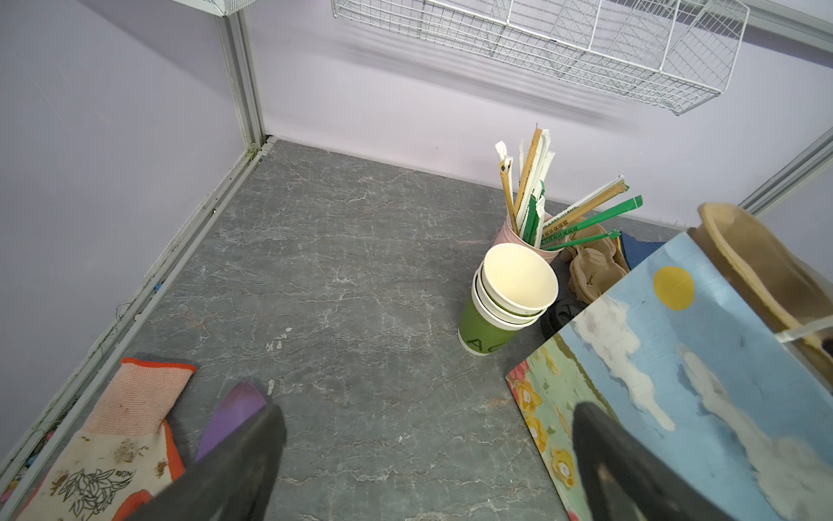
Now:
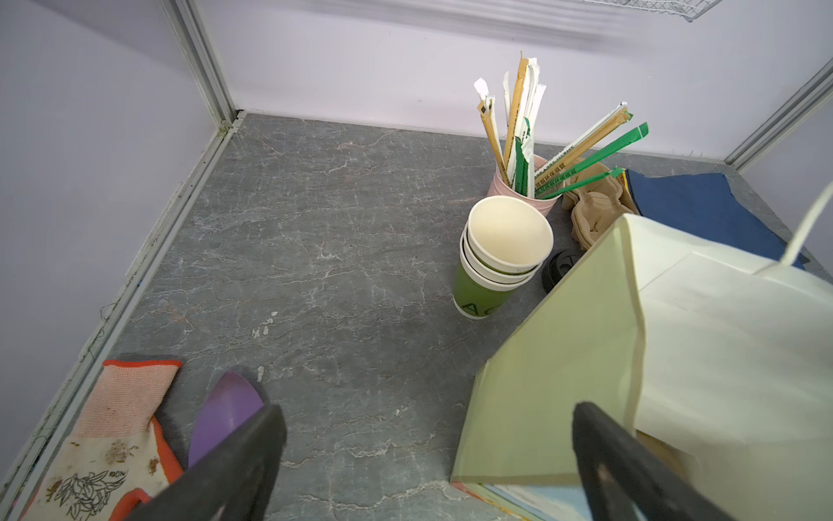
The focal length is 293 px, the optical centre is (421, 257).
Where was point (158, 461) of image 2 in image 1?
[166, 464]
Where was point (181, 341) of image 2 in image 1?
[196, 347]
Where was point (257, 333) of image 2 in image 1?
[271, 346]
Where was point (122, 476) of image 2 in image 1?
[129, 476]
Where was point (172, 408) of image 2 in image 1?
[182, 413]
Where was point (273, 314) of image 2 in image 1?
[288, 330]
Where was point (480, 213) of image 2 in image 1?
[494, 257]
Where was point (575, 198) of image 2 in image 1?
[574, 252]
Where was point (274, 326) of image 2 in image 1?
[287, 342]
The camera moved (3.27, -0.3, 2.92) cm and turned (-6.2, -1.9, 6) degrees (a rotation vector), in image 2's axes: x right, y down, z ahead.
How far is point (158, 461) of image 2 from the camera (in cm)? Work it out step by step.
Match in image 1: (166, 464)
Lens distortion: small, but non-square pixels can throw off triangulation
Depth by eye ~ 26.6 cm
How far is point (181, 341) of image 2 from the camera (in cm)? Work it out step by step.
Match in image 1: (196, 347)
Lens distortion: small
Without the rotation = (196, 347) rotated by (6.2, 1.9, -6) degrees = (226, 333)
Shift in x = 226 - 181 = 45 px
Pixels from centre = 226 - 421 = -195 px
Depth = (focal length * move right - pixels from centre * move ahead) / shift = (293 * 3.27 - (-195) * 2.92) / 45 = (958.11 - (-569.4)) / 45 = 1527.51 / 45 = 33.9 cm
